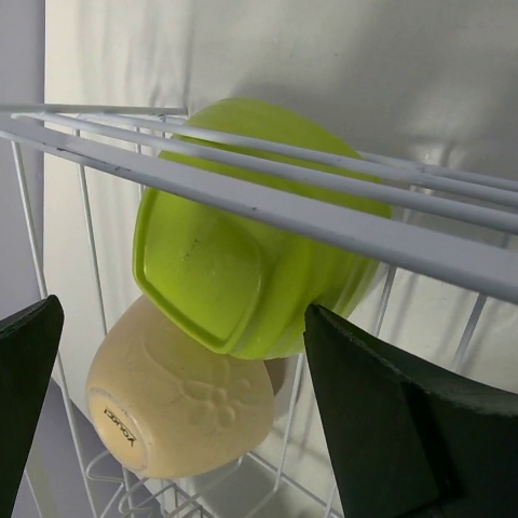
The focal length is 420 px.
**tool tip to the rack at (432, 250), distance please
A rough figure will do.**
101 mm

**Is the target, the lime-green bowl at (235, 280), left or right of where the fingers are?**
Right

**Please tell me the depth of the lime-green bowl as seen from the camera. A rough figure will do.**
141 mm

